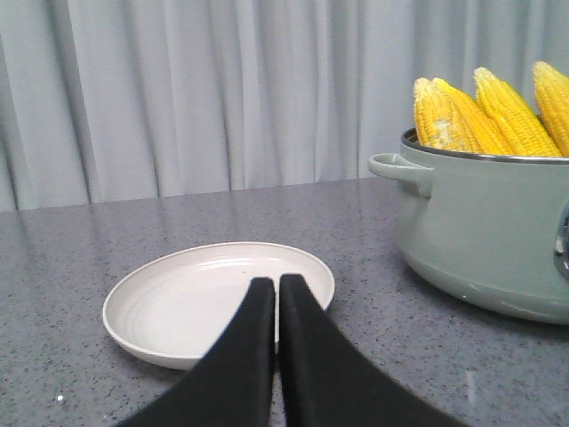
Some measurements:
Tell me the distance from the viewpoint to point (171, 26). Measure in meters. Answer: ~0.708 metres.
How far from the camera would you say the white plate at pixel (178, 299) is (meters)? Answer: ~0.412 metres.
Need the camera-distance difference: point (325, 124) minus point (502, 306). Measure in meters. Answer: ~0.453 metres.
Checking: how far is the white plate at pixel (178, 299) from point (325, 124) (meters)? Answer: ~0.475 metres.
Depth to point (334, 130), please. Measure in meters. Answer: ~0.797 metres.
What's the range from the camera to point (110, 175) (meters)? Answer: ~0.778 metres.
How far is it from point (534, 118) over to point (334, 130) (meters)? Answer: ~0.384 metres.
